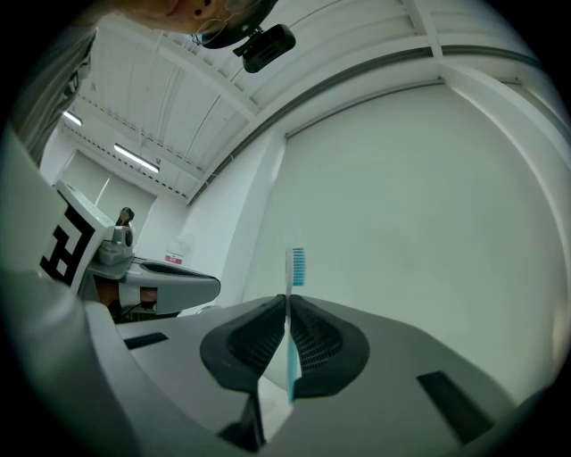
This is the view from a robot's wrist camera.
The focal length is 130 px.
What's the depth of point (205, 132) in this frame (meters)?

Approx. 1.596 m.

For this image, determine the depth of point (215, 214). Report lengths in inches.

Approx. 46.6 in.

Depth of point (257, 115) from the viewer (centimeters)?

Approx. 119.2 cm.

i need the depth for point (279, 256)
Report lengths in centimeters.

Approx. 67.0 cm.

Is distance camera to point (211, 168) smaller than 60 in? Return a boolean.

False

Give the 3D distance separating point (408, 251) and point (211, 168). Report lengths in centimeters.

Approx. 269.6 cm.

